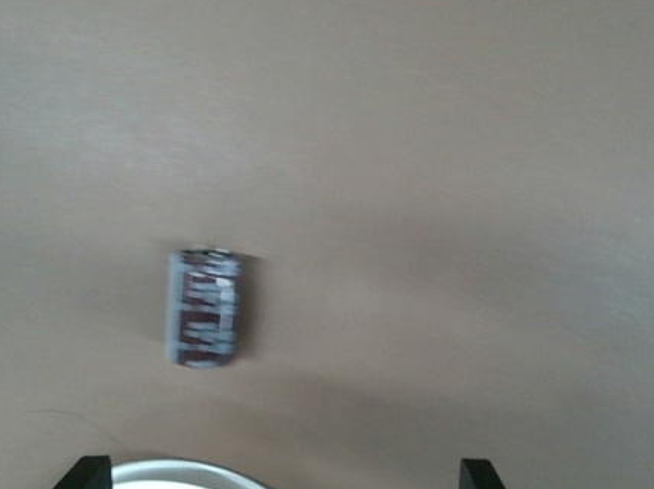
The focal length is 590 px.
10 centimetres — is the electrolytic capacitor @ column 206, row 307 closer than that to the camera? Answer in JSON.
=> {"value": false}
What's the z-distance of pixel column 639, row 220 from the camera, in cm? Answer in JSON.
=> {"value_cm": 25.8}
What's the camera's distance to pixel column 338, row 6, in cm? Answer in JSON.
=> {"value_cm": 25.2}
Pixel column 133, row 246 is how far from the camera, in cm? Answer in JSON.
=> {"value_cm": 26.3}
Pixel column 41, row 406 — depth, in cm? Answer in JSON.
=> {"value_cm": 27.1}
Camera-to-pixel column 344, row 473 range, in cm? Answer in JSON.
=> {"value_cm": 27.1}
Could you tell me how far apart pixel column 133, row 246 and pixel column 41, row 406 really are, in cm? Answer in JSON.
=> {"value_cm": 8.8}
Depth to pixel column 75, row 368, please. I need it in cm. Answer in JSON.
=> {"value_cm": 26.9}
